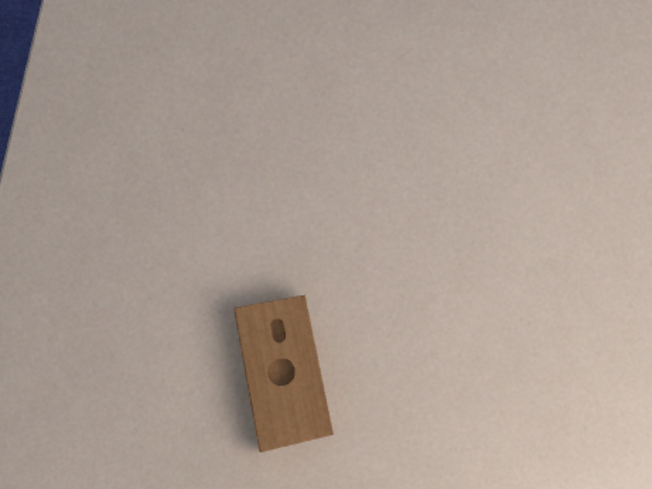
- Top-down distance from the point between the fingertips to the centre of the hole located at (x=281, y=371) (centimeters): 4.9 centimetres
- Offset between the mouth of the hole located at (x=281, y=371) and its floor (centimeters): 0.6 centimetres
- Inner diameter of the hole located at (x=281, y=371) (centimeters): 1.5 centimetres
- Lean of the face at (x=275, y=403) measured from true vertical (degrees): 90 degrees
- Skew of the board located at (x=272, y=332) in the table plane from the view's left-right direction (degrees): 78 degrees
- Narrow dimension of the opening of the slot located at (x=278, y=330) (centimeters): 0.7 centimetres
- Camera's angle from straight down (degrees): 18 degrees
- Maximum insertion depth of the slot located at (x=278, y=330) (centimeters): 0.5 centimetres
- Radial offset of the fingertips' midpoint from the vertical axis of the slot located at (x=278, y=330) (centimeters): 7.1 centimetres
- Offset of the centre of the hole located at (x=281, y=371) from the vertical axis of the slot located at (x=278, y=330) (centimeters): 2.2 centimetres
